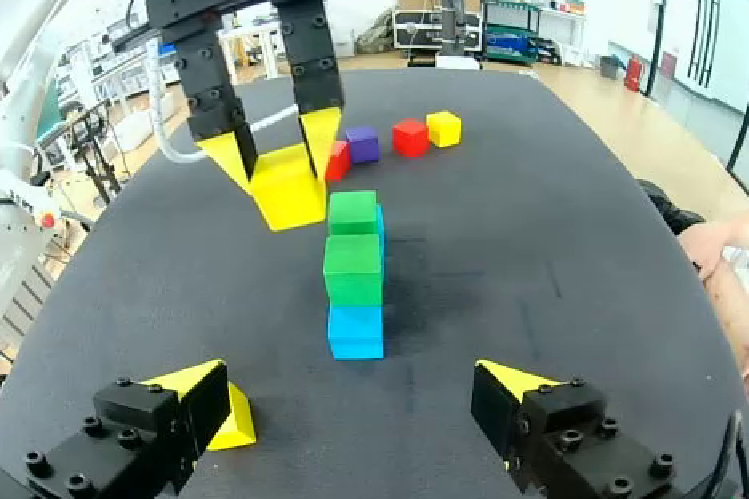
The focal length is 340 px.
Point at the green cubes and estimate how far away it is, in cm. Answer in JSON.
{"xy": [354, 267], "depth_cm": 17.6}
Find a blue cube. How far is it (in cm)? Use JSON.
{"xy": [356, 328], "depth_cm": 18.5}
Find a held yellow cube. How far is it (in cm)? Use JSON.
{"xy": [290, 187], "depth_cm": 15.6}
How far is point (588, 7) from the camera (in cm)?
275.1
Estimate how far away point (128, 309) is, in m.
0.238
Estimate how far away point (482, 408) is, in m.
0.094
